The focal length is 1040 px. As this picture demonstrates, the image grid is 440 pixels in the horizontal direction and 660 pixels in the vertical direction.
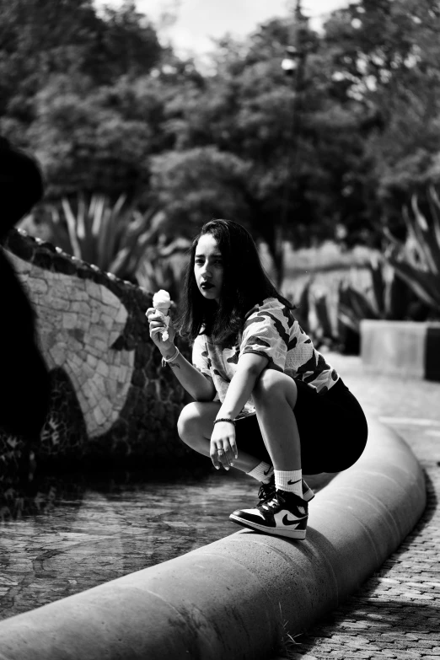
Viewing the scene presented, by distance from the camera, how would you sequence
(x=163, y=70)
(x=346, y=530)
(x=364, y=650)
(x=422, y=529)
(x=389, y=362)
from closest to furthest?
1. (x=364, y=650)
2. (x=346, y=530)
3. (x=422, y=529)
4. (x=389, y=362)
5. (x=163, y=70)

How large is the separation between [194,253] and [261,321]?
0.43m

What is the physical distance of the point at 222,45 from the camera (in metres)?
43.1

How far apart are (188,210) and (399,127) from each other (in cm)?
876

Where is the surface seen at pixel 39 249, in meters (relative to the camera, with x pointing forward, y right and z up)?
(4.89, -0.85, 0.38)

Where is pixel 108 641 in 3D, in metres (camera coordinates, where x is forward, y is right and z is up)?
(2.02, -0.22, -0.60)

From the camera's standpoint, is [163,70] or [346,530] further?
[163,70]

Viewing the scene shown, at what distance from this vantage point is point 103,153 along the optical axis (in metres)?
42.1

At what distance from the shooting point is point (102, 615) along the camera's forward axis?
2.09 metres

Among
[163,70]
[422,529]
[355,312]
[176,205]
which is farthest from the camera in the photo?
[163,70]

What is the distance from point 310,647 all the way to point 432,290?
10.8 m

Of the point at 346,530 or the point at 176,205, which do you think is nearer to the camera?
the point at 346,530

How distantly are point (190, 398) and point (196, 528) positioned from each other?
1994 millimetres

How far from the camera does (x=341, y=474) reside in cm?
441

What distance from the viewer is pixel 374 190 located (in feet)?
136

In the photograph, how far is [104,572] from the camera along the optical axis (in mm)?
2879

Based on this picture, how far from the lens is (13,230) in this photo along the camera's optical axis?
15.7 ft

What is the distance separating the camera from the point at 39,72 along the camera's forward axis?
130 feet

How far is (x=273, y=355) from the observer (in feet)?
9.70

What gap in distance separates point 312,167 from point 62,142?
10.1 meters

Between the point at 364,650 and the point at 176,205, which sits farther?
the point at 176,205

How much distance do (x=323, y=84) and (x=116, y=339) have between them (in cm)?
3727

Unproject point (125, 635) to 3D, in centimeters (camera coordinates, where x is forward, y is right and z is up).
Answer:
(207, -19, -61)
